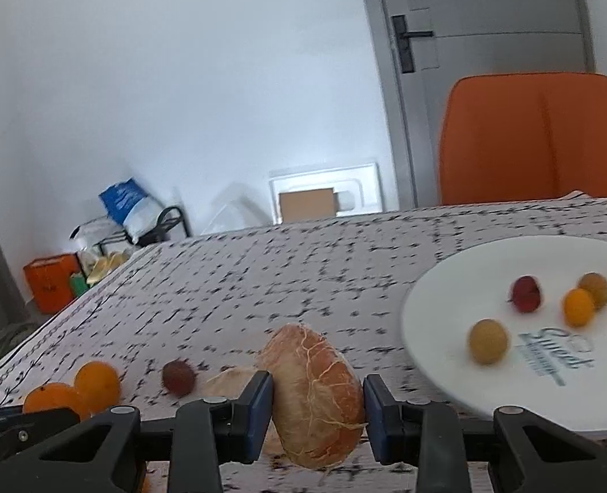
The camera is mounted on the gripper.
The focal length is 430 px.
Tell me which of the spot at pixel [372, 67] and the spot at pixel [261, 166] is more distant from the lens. The spot at pixel [261, 166]
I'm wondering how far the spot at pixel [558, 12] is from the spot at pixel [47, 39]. 2.42 m
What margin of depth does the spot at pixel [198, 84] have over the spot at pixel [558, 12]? 0.50 m
